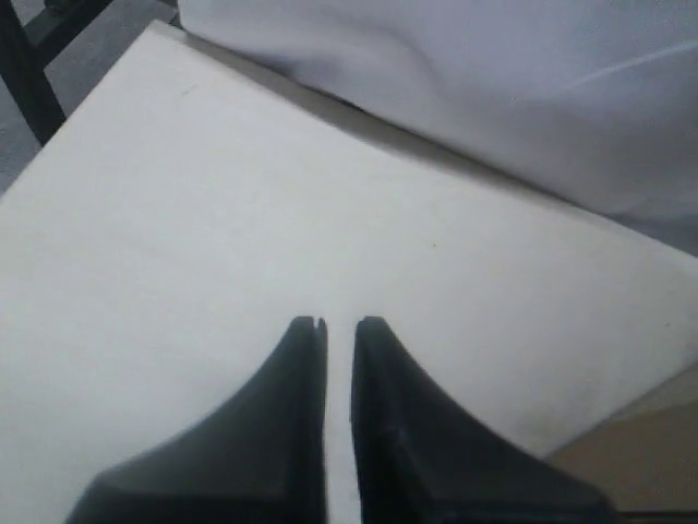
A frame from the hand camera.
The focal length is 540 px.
[request] Distance of the point at [478, 342] from the lens? A rough figure will do.
[reply] 26 centimetres
[request] How far is the point at [549, 432] from where the picture was taken? A rough figure will do.
[reply] 25 centimetres
[request] Please compare the point at [469, 201] and the point at [470, 353] and say which is nearer to the camera.
[reply] the point at [470, 353]
[request] How much distance separates the camera from the point at [192, 162]? A rough figure will do.
[reply] 27 centimetres
[request] The point at [366, 28] is less than 12 centimetres from camera, true?
[reply] no
